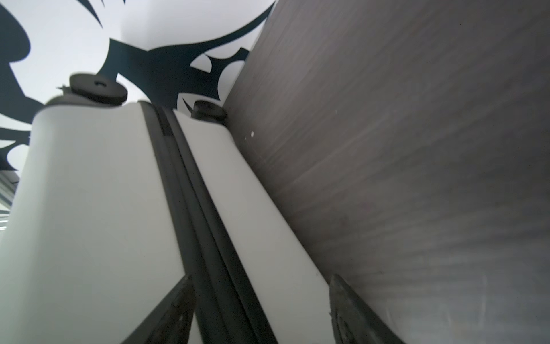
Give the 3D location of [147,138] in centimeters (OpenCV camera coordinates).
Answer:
(-11.7, -3.2, 19.2)

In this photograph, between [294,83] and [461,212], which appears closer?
[461,212]

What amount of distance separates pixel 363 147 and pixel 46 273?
0.215m

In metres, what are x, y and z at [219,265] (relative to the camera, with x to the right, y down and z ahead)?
(-0.032, 0.062, 0.140)

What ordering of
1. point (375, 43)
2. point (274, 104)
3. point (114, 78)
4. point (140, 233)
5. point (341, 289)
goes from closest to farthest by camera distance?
point (341, 289)
point (140, 233)
point (375, 43)
point (274, 104)
point (114, 78)

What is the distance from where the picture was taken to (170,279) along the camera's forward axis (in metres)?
0.121

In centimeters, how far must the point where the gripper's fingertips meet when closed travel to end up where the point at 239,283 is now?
5.1

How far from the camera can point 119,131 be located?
0.183 metres

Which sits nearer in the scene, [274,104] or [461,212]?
[461,212]

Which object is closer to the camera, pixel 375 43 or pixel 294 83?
pixel 375 43

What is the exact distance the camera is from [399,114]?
139 millimetres

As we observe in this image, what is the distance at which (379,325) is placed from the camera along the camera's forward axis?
6.2 centimetres

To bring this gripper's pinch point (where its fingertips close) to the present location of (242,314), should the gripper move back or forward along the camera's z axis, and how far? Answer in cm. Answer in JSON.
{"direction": "forward", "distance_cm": 3.1}

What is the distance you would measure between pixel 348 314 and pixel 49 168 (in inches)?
7.73

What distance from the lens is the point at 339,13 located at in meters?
0.179

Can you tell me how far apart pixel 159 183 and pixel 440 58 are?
21.8 centimetres

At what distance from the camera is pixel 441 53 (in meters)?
0.121

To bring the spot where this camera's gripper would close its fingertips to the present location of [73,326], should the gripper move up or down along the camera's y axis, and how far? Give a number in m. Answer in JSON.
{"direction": "down", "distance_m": 0.018}

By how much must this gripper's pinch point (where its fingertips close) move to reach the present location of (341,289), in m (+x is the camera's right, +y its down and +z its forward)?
(0.033, -0.005, -0.014)

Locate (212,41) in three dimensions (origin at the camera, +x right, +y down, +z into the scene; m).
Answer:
(-0.080, -0.193, 0.303)

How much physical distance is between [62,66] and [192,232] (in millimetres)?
340

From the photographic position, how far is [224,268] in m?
0.140

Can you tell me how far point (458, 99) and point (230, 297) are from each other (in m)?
0.183

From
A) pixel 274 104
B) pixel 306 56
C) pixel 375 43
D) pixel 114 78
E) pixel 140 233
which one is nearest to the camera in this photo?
pixel 140 233

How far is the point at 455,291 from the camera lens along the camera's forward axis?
114 mm

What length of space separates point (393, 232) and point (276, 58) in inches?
8.95

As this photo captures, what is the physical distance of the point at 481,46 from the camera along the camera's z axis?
10.8cm
